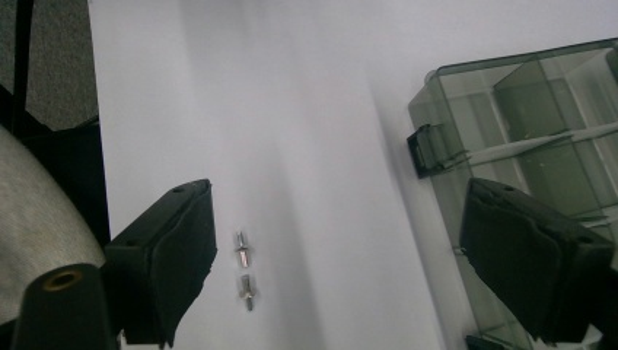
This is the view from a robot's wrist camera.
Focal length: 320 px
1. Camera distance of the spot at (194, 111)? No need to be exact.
0.19 metres
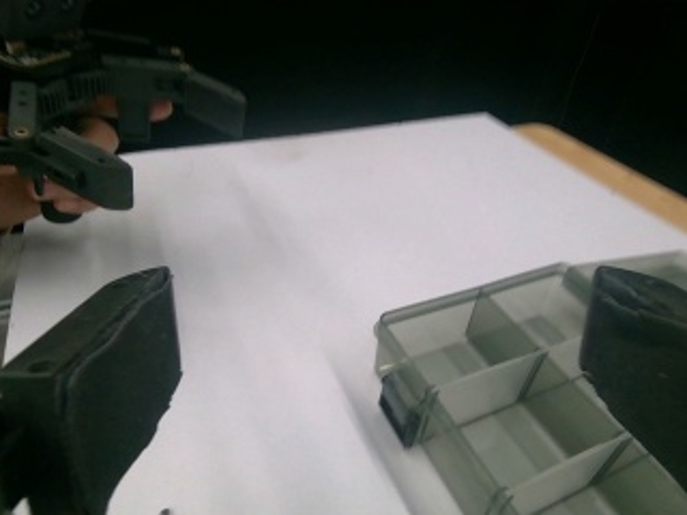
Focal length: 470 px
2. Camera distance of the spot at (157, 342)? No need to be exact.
0.08 metres
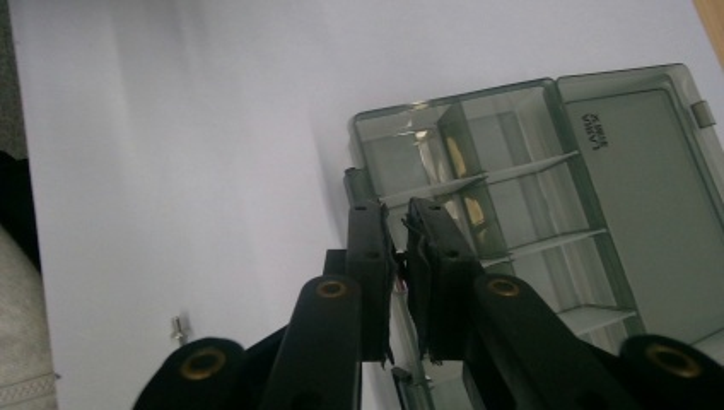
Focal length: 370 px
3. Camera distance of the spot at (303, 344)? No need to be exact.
0.06 metres
